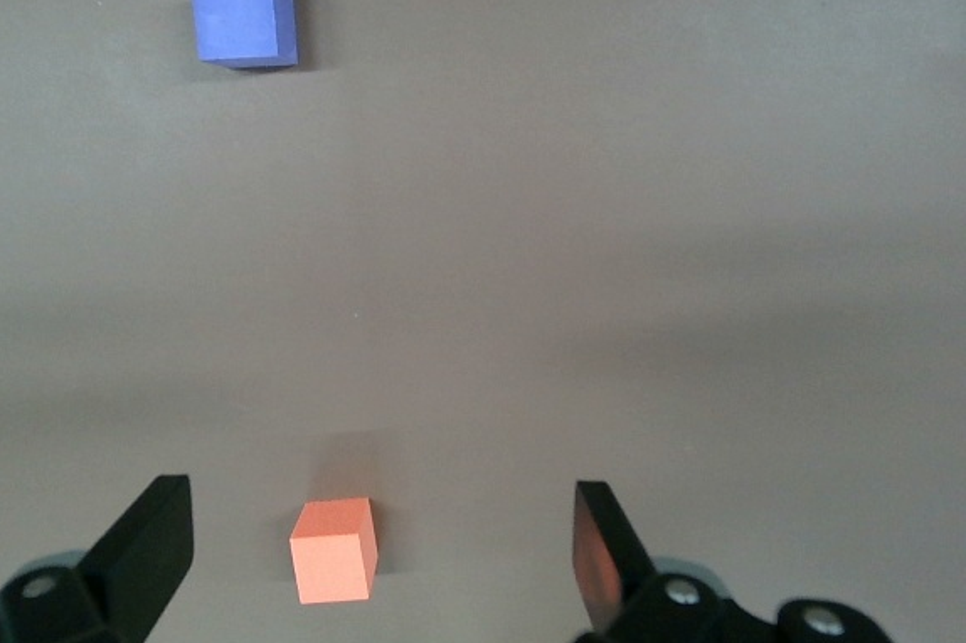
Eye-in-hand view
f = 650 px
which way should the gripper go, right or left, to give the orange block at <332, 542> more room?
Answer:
right
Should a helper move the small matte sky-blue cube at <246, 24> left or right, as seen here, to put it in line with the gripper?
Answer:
right
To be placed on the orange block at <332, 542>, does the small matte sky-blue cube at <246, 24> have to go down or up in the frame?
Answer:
down
